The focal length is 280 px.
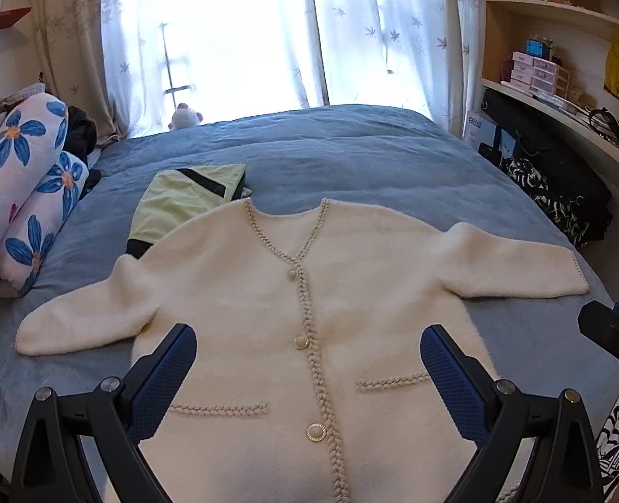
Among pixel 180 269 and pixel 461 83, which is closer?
pixel 180 269

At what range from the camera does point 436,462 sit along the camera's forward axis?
226mm

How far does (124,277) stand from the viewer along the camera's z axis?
437mm

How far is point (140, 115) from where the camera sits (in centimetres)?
111.4

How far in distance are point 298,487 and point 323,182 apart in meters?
0.653

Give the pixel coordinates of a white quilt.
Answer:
(11,197)

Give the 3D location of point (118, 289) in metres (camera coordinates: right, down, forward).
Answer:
(-0.369, 0.073, 0.437)

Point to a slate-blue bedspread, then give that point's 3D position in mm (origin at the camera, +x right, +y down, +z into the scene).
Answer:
(352, 157), at (129, -283, 791)

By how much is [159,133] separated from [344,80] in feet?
3.110

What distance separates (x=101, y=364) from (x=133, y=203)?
502 millimetres

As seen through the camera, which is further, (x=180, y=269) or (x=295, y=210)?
(x=295, y=210)

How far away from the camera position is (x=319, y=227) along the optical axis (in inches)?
22.16

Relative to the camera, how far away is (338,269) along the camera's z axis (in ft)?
1.569

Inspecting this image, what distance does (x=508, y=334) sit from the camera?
0.353m

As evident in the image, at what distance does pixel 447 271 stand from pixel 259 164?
0.586 m

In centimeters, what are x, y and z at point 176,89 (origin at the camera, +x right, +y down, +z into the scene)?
(-68.8, -84.1, 112.8)

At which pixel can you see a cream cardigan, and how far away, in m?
[262, 305], 0.424 m

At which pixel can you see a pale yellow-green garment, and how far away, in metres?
[181, 197], 0.604 metres

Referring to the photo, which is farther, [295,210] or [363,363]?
[295,210]

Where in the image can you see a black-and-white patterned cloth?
[545, 202]

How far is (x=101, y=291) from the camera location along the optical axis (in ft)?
1.469

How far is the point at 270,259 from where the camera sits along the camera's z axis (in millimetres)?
502
